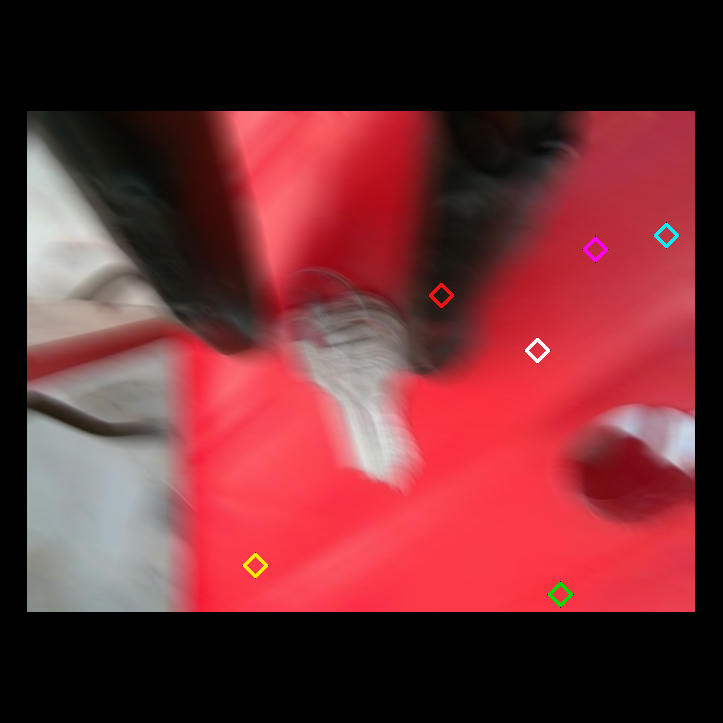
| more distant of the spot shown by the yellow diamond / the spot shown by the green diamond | The spot shown by the yellow diamond. |
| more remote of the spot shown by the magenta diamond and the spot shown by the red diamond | The spot shown by the magenta diamond. |
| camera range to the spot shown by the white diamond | 10 centimeters. |
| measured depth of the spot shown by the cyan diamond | 9 centimeters. |
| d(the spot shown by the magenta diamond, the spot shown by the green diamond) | 9 centimeters. |
